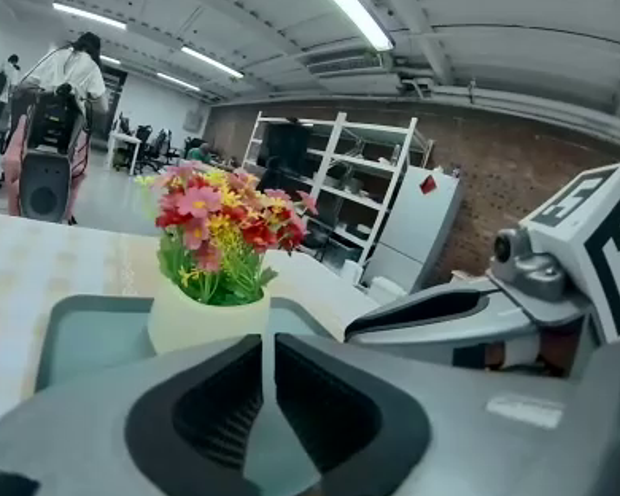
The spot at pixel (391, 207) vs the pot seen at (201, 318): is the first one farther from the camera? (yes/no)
Yes
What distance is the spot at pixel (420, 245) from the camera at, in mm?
2292 mm
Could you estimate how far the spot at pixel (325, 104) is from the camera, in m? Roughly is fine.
3.86 m
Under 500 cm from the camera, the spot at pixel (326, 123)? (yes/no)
Yes
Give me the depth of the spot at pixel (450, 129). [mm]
2611 mm
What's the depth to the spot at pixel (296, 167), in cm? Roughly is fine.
303 cm
